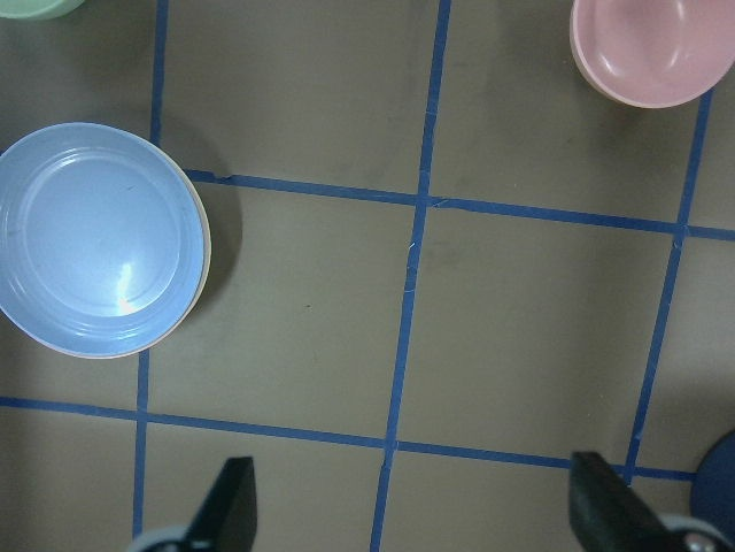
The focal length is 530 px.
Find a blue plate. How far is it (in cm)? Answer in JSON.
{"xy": [106, 230], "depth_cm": 48.9}
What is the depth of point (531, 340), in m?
0.505
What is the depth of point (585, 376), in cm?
51.0
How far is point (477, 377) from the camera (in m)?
0.512
